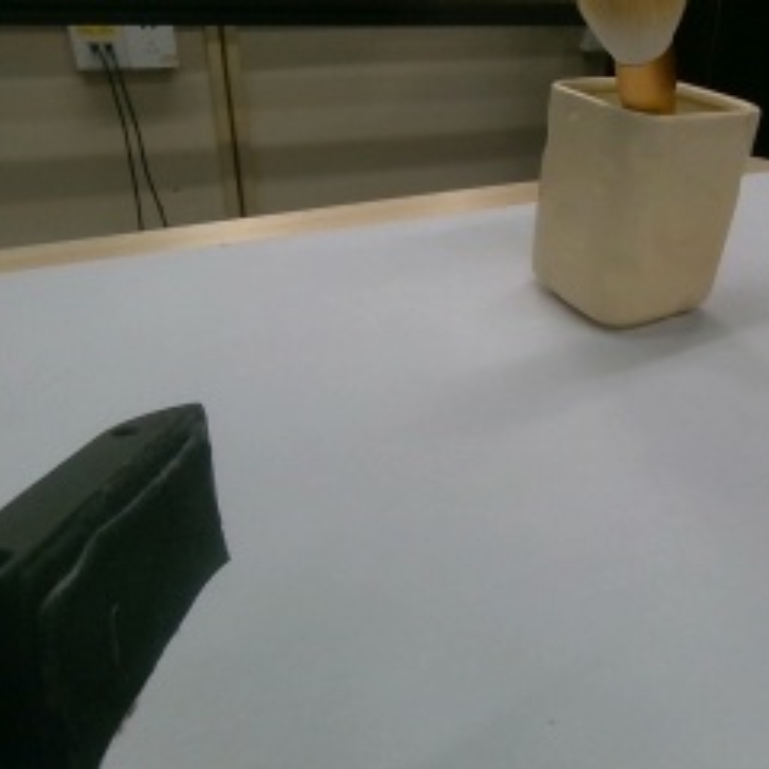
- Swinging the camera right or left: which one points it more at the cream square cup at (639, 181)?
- Right.
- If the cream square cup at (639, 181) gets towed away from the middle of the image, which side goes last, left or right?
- Left.
